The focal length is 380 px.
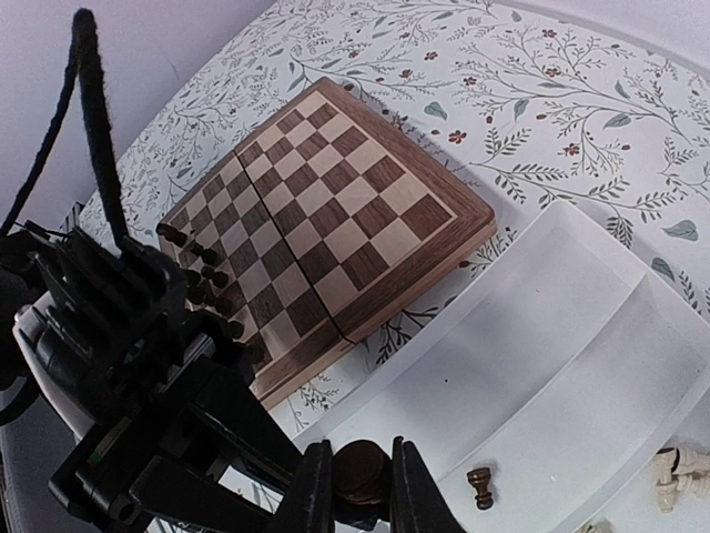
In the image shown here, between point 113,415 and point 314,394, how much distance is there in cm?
19.3

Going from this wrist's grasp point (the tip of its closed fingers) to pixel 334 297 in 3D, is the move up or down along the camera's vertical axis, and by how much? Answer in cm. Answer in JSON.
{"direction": "up", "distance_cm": 2.7}

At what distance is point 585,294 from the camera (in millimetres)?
231

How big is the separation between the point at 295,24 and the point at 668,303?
26.59 inches

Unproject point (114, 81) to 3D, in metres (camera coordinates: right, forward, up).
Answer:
(-0.503, 0.613, 0.379)

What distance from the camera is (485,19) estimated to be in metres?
0.390

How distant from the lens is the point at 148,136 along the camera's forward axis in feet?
2.104

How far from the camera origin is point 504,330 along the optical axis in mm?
248

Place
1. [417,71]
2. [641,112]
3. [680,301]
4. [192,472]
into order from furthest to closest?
[417,71] → [641,112] → [680,301] → [192,472]

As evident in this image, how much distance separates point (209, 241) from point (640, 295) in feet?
1.287

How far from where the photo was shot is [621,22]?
0.303m

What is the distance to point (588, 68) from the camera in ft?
0.992

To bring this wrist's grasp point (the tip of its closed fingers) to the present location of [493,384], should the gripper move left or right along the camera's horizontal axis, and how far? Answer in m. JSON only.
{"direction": "right", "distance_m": 0.091}

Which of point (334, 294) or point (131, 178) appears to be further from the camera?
point (131, 178)

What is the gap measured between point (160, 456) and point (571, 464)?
0.754ft

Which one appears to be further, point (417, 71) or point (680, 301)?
point (417, 71)

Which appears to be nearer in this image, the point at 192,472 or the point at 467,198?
the point at 192,472

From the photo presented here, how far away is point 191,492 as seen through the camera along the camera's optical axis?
0.101 meters

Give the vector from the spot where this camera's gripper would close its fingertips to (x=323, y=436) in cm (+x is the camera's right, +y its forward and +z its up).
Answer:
(-2.6, 17.2, -7.8)

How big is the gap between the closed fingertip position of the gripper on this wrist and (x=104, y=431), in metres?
0.095

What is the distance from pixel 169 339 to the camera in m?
0.133

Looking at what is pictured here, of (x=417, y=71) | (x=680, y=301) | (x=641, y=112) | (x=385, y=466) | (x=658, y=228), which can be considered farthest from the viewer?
(x=417, y=71)

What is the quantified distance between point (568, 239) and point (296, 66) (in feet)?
1.470

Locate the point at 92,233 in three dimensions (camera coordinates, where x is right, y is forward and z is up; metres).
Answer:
(-0.495, 0.590, 0.057)

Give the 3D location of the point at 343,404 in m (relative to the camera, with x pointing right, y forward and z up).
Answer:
(-0.009, 0.256, -0.100)

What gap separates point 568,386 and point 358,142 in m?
0.272

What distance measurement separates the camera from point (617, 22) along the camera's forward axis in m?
0.307
